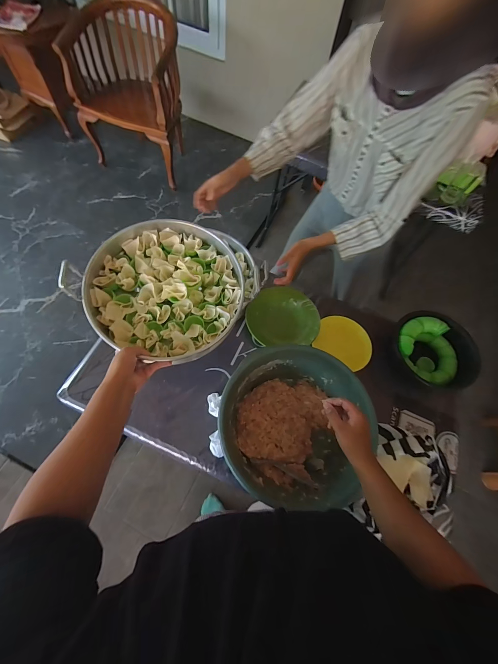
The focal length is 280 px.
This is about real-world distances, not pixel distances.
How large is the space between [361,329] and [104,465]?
2.325 ft

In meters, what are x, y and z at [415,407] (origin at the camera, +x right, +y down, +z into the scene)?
(0.463, 0.211, 0.769)

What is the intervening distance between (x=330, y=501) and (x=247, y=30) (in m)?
2.68

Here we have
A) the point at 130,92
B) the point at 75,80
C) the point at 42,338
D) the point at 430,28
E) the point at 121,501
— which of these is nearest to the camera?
the point at 430,28

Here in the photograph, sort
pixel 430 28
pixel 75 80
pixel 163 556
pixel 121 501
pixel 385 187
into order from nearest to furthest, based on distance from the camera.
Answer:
pixel 163 556 < pixel 430 28 < pixel 385 187 < pixel 121 501 < pixel 75 80

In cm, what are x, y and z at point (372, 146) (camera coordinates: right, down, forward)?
(31.2, -46.8, 69.9)

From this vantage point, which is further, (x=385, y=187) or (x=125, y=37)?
(x=125, y=37)

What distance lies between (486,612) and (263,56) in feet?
8.93

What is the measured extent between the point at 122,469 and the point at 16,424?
1.839 feet

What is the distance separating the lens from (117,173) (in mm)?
2105

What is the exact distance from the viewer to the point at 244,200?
2.12 m

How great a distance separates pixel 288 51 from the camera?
181.2cm

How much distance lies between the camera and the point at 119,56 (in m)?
1.81

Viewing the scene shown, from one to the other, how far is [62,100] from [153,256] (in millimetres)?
2248

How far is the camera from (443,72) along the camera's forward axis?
539 millimetres

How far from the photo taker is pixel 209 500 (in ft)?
4.00

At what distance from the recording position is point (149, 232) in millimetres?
679

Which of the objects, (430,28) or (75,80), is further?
(75,80)

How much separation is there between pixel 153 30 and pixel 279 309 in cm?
205.6

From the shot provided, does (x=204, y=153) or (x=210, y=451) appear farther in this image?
(x=204, y=153)

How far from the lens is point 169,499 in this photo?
4.044 feet

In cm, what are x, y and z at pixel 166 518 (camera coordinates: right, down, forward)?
(-35.7, 80.6, 119.8)

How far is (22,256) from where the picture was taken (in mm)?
1713
